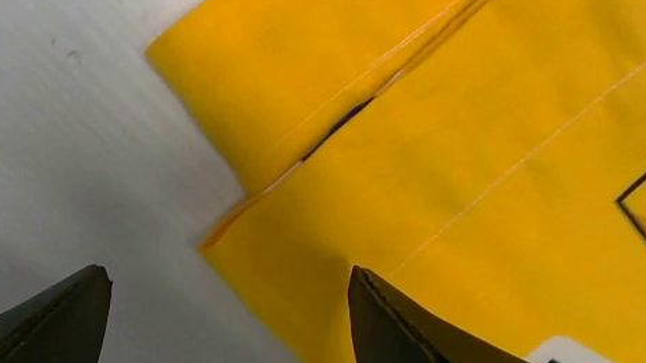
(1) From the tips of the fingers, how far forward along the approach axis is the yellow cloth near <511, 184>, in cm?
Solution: 2.8 cm.
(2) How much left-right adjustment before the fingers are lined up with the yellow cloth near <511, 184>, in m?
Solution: 0.083 m right.
